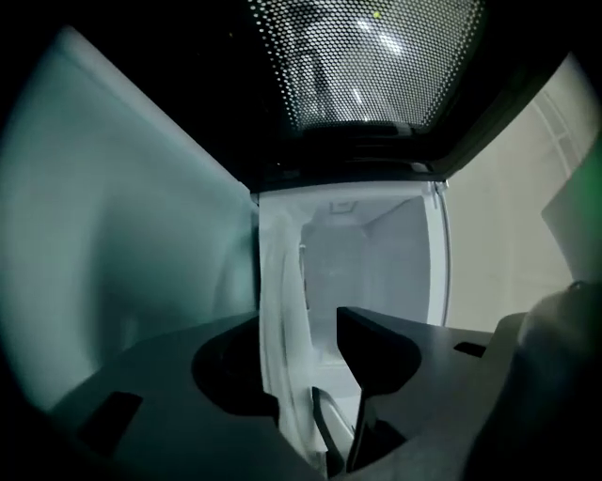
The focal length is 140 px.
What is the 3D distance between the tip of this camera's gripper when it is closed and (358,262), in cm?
32.7

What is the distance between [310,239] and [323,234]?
3.9 cm

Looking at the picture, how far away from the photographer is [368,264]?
386 millimetres

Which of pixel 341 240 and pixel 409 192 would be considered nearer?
pixel 409 192

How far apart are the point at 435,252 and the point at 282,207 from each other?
0.19 meters

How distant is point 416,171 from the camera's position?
117 millimetres

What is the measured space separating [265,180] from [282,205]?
0.128 feet

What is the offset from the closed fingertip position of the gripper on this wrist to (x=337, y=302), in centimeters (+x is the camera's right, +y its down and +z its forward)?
(9.4, 13.7, 29.4)

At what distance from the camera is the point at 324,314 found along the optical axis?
0.41 m

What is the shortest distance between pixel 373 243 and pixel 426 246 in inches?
8.46

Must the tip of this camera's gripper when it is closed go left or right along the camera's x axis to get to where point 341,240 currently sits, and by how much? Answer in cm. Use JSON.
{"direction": "right", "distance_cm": 10.6}

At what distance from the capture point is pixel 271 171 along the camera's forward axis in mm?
124

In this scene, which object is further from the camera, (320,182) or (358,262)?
(358,262)

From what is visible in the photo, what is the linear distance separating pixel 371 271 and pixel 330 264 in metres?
0.12

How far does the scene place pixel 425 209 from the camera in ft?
0.46

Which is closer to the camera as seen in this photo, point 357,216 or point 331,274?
point 357,216

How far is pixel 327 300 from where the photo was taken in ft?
1.35

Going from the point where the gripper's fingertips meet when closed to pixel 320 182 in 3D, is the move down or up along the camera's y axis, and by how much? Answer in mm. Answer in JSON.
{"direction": "up", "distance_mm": 113}

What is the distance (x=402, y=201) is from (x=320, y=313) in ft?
1.24

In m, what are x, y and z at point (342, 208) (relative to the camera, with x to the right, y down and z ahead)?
(0.087, -0.069, 0.306)

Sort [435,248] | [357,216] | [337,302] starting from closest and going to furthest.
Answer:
1. [435,248]
2. [357,216]
3. [337,302]

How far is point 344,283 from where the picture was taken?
0.40 metres

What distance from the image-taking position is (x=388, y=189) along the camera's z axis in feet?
0.48

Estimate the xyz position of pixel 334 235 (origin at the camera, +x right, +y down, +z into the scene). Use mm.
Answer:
(92, -11, 418)

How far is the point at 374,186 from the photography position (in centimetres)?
14.7

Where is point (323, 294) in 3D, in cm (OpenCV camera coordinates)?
(6.0, 17.0, 41.6)

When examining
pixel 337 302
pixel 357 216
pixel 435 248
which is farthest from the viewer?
pixel 337 302
